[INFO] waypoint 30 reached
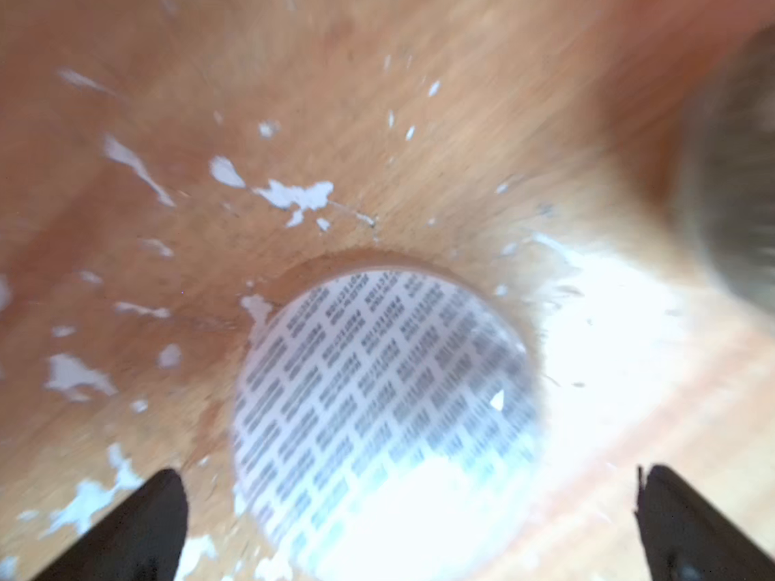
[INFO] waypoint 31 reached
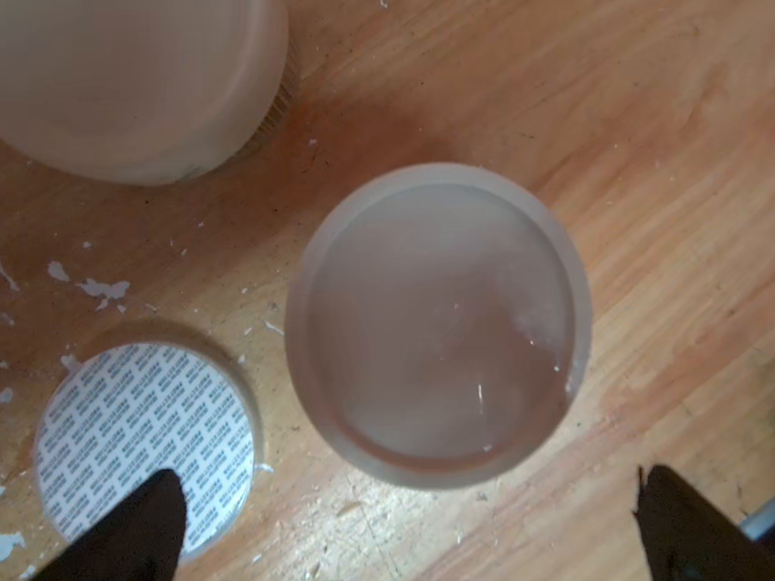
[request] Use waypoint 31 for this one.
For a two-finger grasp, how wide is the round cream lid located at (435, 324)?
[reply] 3 inches
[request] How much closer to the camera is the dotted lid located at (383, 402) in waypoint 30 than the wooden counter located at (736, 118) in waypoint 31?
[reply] 3 inches
